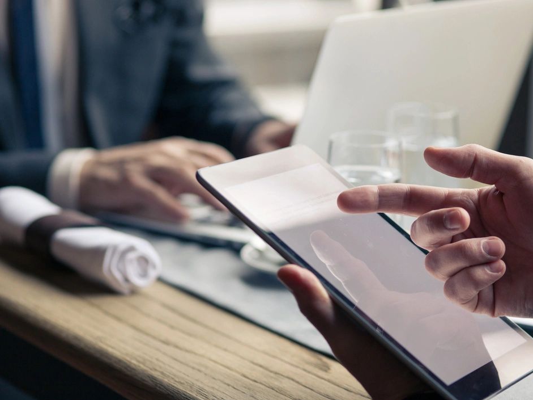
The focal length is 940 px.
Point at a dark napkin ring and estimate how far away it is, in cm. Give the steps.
Location: (52, 226)
Opposite edges: (25, 241), (90, 216)
Apparent size = sqrt((90 - 25)^2 + (241 - 216)^2) = 70 px
Real size: about 6.4 cm
Depth = focal length * real size / apparent size = 940 * 6.4 / 70 = 85.9 cm
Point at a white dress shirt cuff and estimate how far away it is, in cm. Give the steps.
Location: (67, 176)
Opposite edges: (58, 205), (76, 148)
Apparent size = sqrt((76 - 58)^2 + (205 - 148)^2) = 60 px
Real size: about 6.8 cm
Depth = focal length * real size / apparent size = 940 * 6.8 / 60 = 106.5 cm
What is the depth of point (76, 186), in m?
1.046
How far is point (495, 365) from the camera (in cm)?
61.0
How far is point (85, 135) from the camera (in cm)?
138.9
